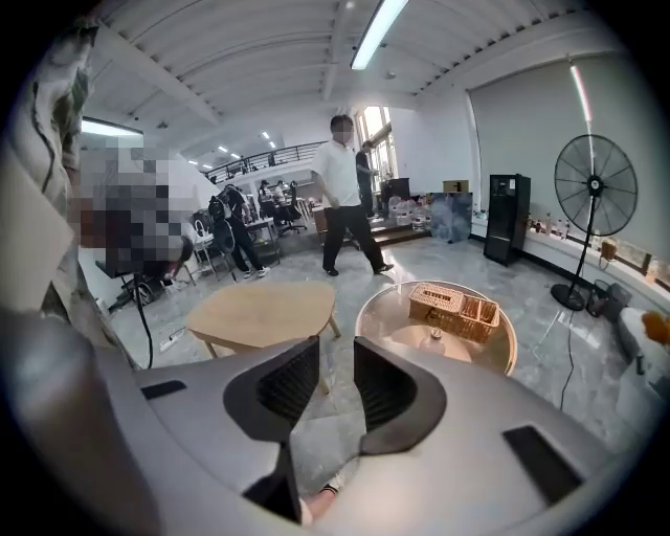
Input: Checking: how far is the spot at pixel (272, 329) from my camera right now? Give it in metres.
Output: The camera is 0.68 meters from the spot at pixel (272, 329).
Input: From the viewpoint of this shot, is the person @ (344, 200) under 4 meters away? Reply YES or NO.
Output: YES
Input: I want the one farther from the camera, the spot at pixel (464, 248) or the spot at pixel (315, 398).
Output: The spot at pixel (464, 248) is the more distant one.
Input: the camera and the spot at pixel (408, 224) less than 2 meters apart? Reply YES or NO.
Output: NO
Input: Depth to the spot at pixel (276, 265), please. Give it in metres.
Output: The depth is 2.89 meters.
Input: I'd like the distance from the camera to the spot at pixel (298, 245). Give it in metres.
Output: Depth: 3.33 meters.
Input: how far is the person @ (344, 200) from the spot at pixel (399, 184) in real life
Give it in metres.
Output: approx 2.68 meters
